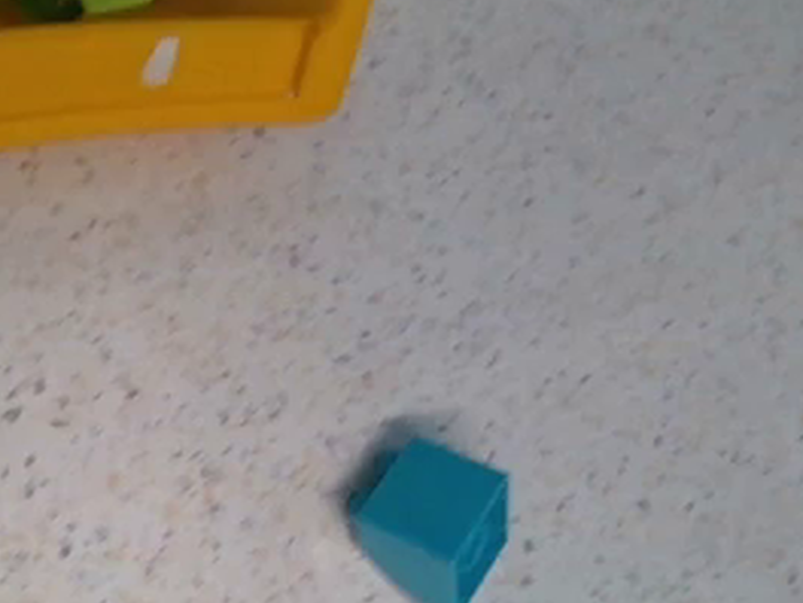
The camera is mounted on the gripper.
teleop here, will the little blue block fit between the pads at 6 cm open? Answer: Yes
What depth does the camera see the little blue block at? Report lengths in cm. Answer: 30.6
